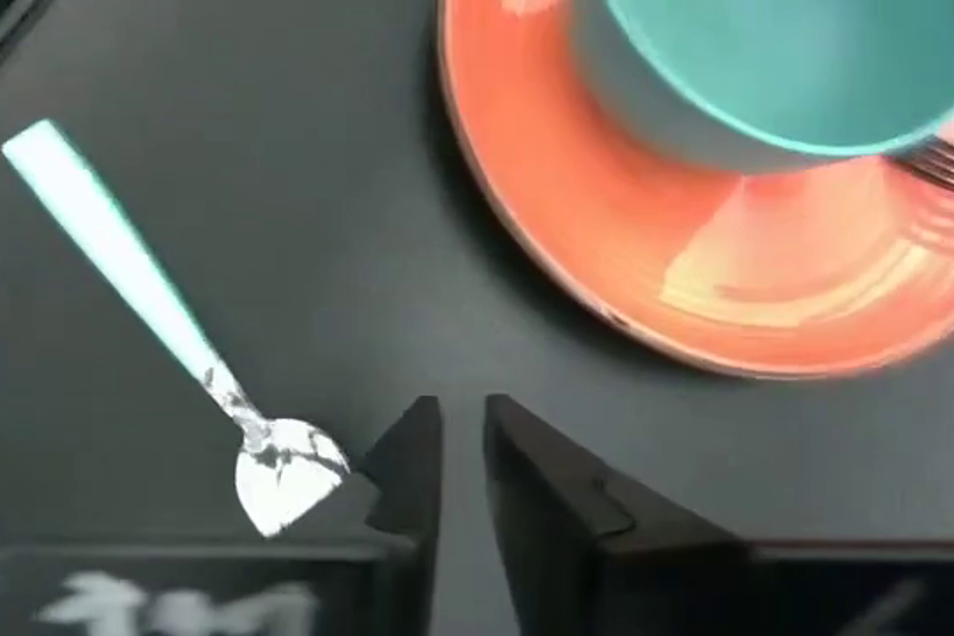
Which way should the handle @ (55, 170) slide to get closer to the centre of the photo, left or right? right
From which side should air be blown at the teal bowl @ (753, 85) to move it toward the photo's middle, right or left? right
